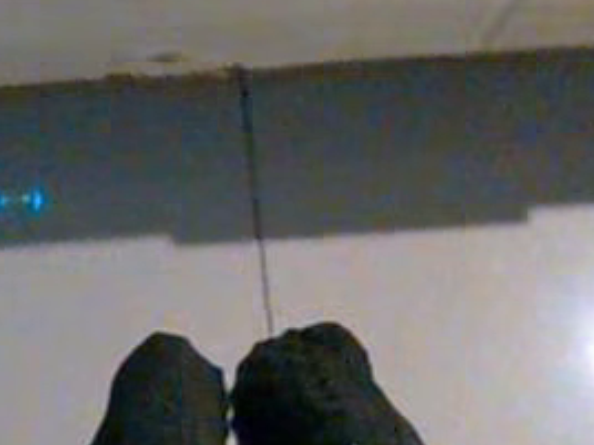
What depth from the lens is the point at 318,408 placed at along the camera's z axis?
0.079 m

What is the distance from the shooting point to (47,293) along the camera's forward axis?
636 millimetres

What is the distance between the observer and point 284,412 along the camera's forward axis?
83 mm

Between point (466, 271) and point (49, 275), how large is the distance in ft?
1.020

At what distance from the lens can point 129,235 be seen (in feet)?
2.156

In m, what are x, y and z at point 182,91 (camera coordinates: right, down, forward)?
(-0.090, -0.100, 0.697)

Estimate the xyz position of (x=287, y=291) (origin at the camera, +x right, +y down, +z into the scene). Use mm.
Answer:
(-9, 52, 663)

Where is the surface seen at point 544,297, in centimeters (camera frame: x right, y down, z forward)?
(18.2, 5.8, 69.7)

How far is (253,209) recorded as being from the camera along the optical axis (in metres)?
0.676

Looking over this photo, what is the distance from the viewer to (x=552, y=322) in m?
0.694

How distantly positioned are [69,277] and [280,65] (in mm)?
222

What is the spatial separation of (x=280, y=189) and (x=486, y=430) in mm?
233

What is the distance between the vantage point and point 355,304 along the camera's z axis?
0.668 meters

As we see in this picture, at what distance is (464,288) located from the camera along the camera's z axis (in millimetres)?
687

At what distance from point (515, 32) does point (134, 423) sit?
2.132 ft

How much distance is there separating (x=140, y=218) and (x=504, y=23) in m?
0.294

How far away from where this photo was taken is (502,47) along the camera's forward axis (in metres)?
0.705
